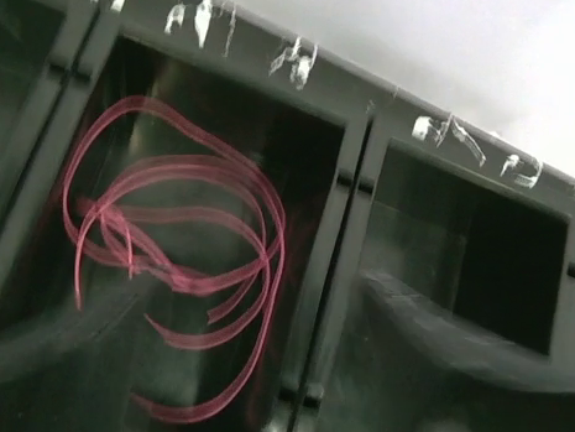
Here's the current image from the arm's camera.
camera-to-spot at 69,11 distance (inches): 7.2
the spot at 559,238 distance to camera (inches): 9.3
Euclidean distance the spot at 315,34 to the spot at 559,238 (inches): 6.8
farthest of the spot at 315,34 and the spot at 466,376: spot at 315,34
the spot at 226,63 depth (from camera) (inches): 7.9
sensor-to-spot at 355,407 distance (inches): 10.4
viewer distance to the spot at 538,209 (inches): 9.2
